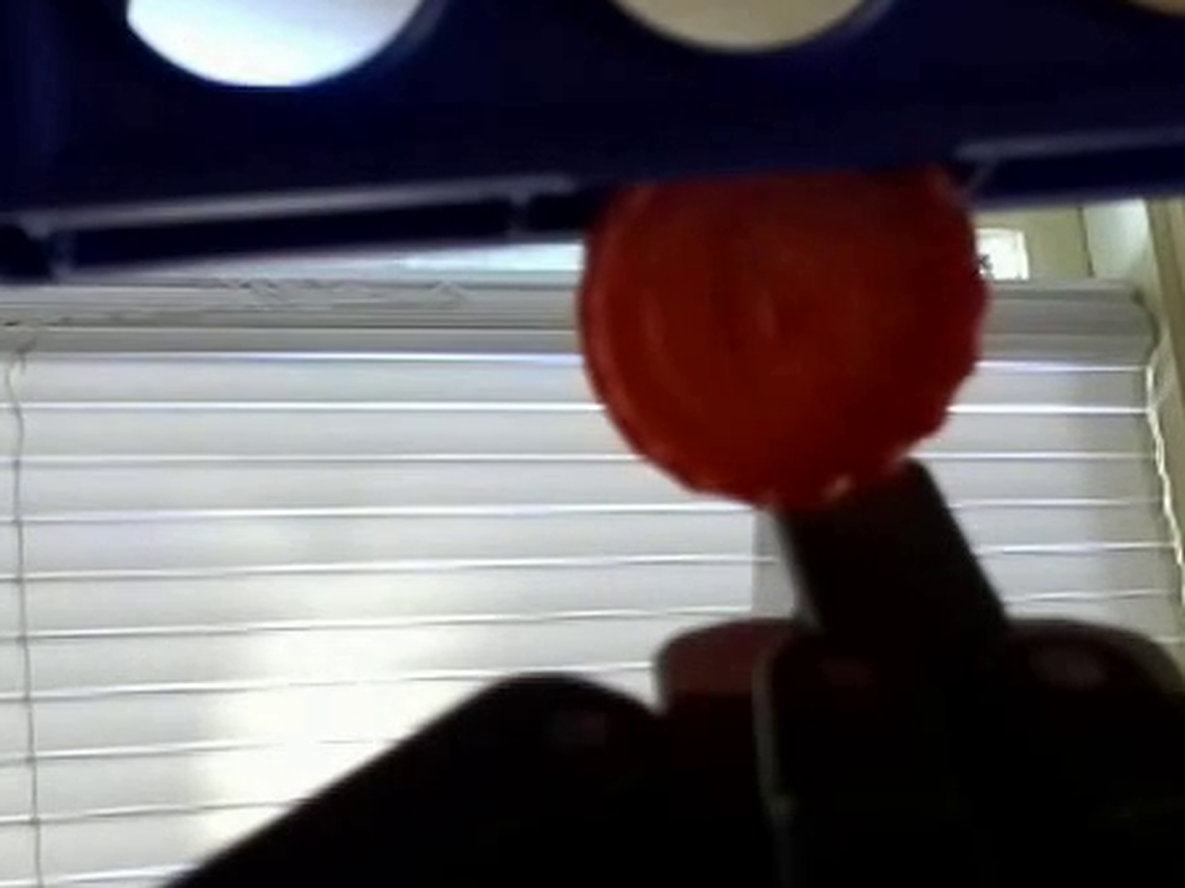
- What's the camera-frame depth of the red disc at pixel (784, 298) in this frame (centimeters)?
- 14.2 centimeters
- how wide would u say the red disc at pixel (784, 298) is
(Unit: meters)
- 0.029 meters
